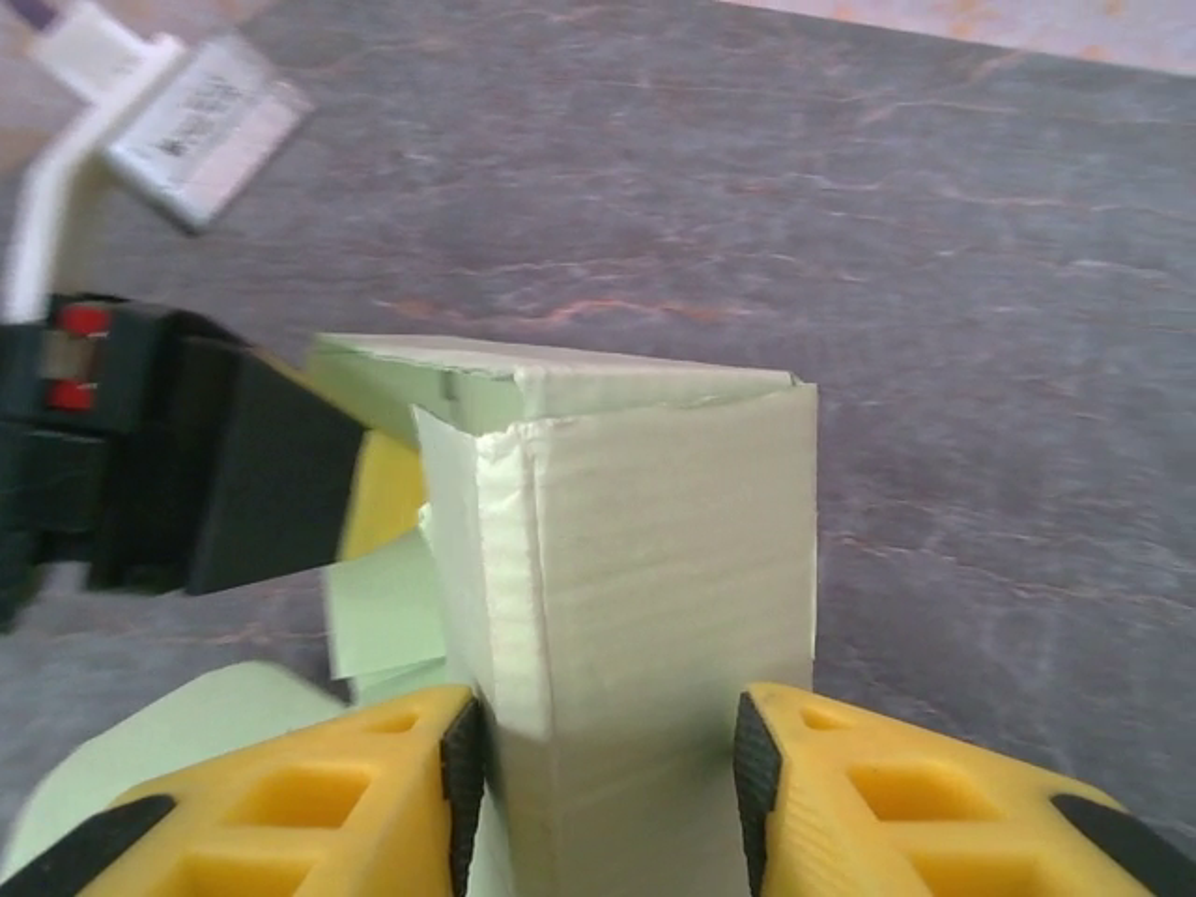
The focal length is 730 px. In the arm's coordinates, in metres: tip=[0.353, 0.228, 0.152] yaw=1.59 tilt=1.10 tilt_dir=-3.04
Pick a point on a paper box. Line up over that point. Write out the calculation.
Paper box: pixel (621, 522)
Spot straight below the gripper: (608, 717)
Gap right in the image ≈ 0.006 m
Gap up in the image ≈ 0.014 m
Image right, in the arm's axes = (cos(yaw), sin(yaw)) = (cos(1.59), sin(1.59)) = (-0.019, 1.000)
Image up, in the arm's axes = (-sin(yaw), cos(yaw)) = (-1.000, -0.019)
Move = gap right × image right + gap up × image up = 0.006 × (-0.019, 1.000) + 0.014 × (-1.000, -0.019) = (-0.014, 0.006) m
Goal = tip + move = (0.353, 0.228) + (-0.014, 0.006) = (0.339, 0.234) m
Distance to move = √((-0.014)² + 0.006²) = 0.015 m
Lined up to begin with (within 0.02 m)? 0.015 < 0.02, so yes
